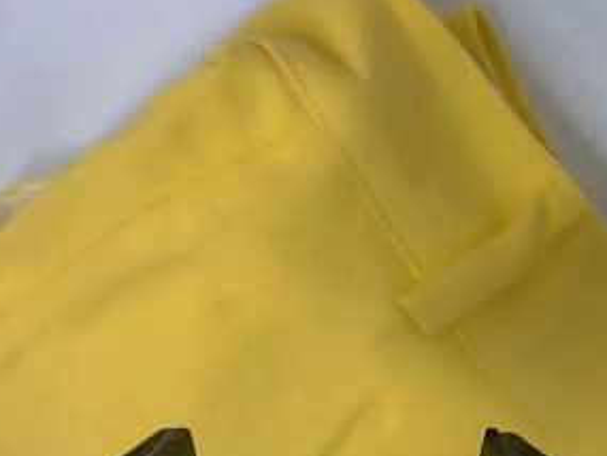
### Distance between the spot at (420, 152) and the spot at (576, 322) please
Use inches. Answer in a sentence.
A straight line from the spot at (420, 152) to the spot at (576, 322) would be 2.2in long.

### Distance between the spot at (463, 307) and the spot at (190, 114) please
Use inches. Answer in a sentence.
A straight line from the spot at (463, 307) to the spot at (190, 114) would be 3.5in long.

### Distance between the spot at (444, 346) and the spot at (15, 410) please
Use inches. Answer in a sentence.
A straight line from the spot at (444, 346) to the spot at (15, 410) would be 5.7in long.

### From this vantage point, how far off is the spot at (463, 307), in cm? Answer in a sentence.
The distance from the camera to the spot at (463, 307) is 20.8cm.

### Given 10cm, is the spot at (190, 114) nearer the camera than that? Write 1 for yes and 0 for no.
0

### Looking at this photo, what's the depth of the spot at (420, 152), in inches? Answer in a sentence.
The spot at (420, 152) appears at a camera distance of 8.2in.

